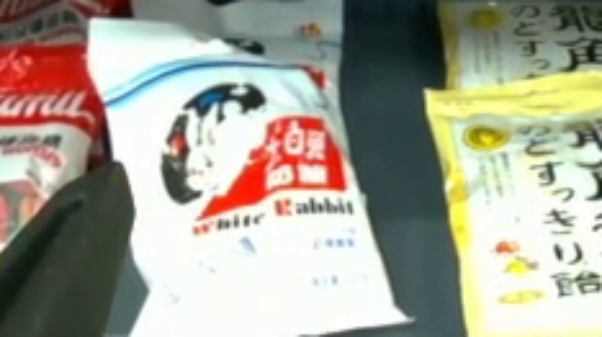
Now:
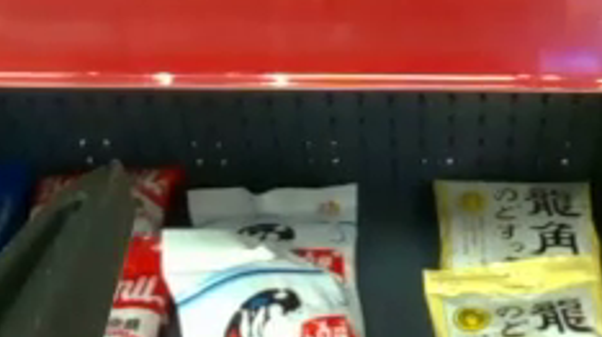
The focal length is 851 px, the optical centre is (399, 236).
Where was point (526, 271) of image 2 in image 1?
[553, 89]
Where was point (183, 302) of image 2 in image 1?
[113, 102]
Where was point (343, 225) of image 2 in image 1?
[325, 44]
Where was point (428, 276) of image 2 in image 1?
[430, 95]
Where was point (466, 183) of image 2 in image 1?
[477, 2]
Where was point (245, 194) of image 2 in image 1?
[204, 5]
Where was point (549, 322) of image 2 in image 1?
[585, 140]
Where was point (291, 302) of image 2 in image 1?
[253, 99]
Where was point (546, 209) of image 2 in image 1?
[576, 25]
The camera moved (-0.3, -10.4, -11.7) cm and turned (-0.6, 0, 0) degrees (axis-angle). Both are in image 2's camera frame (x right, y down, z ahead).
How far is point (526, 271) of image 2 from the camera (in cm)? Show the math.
Same point in image 1: (553, 89)
Lens distortion: small
With the camera's turn undone = (553, 89) rotated by (0.6, 0, 0) degrees = (553, 80)
Parallax in y = 80 - 271 = -191 px
Pixels from centre = 80 - 236 = -156 px
Depth = (focal length * move down - pixels from centre * move ahead) / parallax = (851 * (-10.4) - (-156) * (-11.7)) / (-191) = (-8850.4 - 1825.2) / (-191) = -10675.6 / (-191) = 55.9 cm
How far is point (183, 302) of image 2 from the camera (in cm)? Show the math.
Same point in image 1: (113, 102)
Lens distortion: small
With the camera's turn undone = (113, 102) rotated by (0.6, 0, 0) degrees = (113, 93)
Parallax in y = 93 - 302 = -209 px
Pixels from centre = 93 - 236 = -143 px
Depth = (focal length * move down - pixels from centre * move ahead) / parallax = (851 * (-10.4) - (-143) * (-11.7)) / (-209) = (-8850.4 - 1673.1) / (-209) = -10523.5 / (-209) = 50.4 cm
